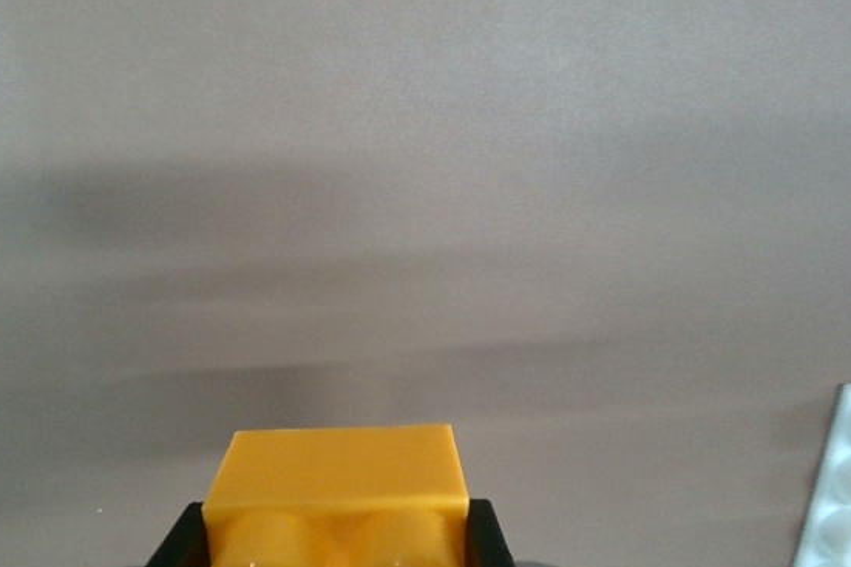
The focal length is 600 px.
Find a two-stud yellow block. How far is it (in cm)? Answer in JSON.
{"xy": [334, 518], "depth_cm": 13.9}
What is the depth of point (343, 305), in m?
0.251
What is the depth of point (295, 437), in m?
0.168
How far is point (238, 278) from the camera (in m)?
0.244
